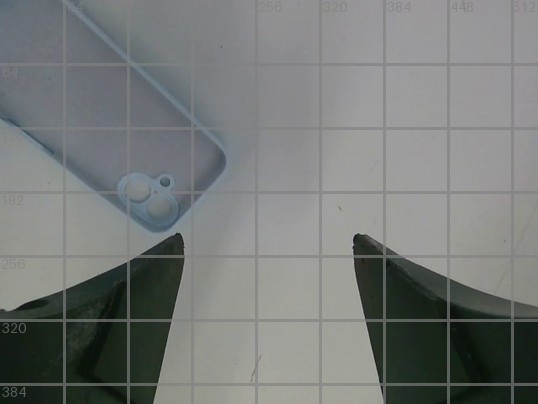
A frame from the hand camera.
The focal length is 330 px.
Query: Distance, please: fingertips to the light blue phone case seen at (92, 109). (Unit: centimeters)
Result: 13.6 centimeters
